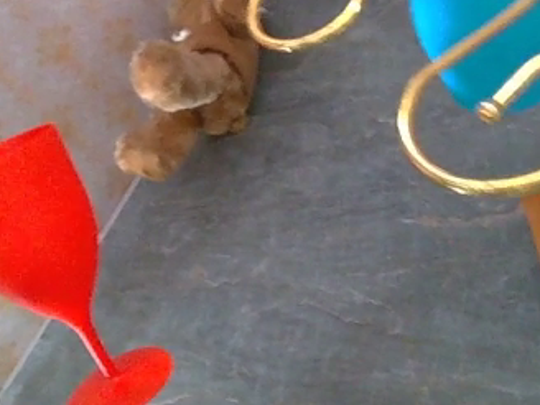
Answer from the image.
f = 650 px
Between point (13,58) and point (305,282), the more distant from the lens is point (13,58).
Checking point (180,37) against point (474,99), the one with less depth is point (474,99).
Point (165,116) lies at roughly 0.70m from the camera.
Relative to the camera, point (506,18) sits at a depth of 0.20m.
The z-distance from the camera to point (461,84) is 0.37m.
